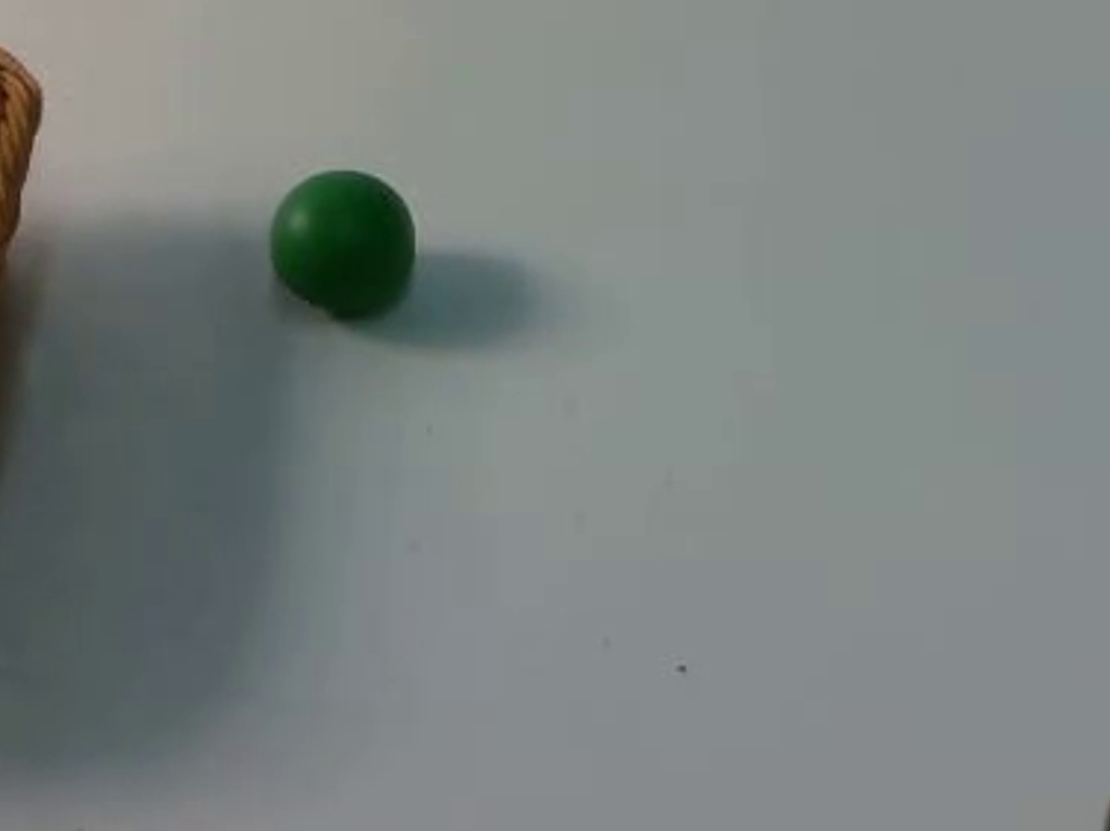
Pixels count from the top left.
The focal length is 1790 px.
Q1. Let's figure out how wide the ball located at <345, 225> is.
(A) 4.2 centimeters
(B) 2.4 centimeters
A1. A

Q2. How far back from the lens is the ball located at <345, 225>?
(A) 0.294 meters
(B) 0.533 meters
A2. B

